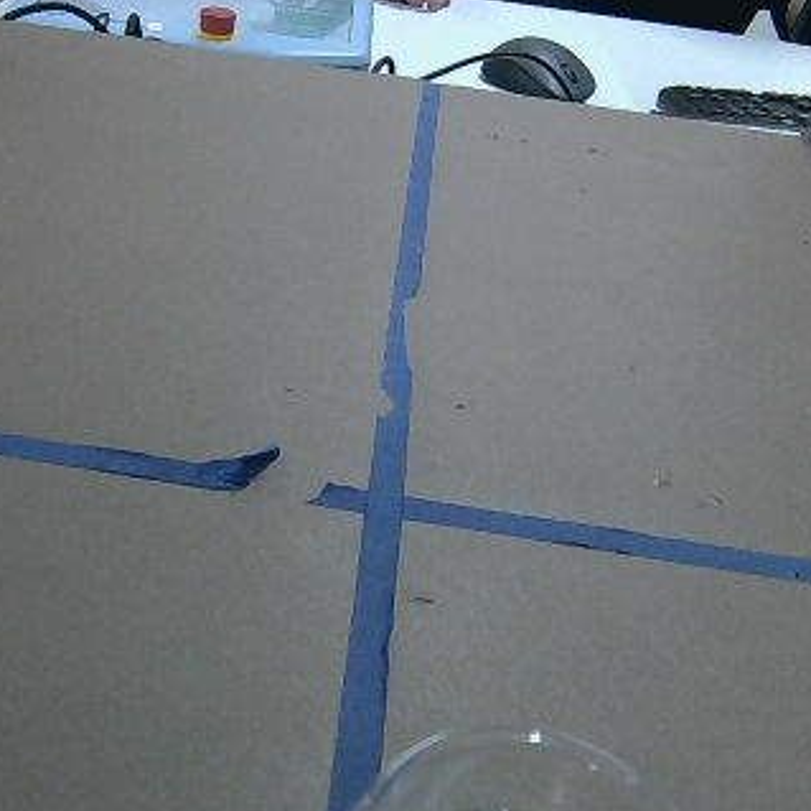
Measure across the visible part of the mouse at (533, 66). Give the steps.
Real span ≈ 8.9 cm
Edge pixels: (487, 60), (591, 74)
Apparent span = √((591 − 487)² + (74 − 60)²) = 105 px
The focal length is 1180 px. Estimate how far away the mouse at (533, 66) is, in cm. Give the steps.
Depth = focal length × real span / apparent span = 1180 × 8.9 / 105 = 100.0 cm
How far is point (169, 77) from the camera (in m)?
0.617
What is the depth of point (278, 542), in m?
0.308
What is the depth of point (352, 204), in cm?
50.3
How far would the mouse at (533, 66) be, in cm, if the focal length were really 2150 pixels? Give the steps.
Depth = focal length × real span / apparent span = 2150 × 8.9 / 105 = 182.2 cm
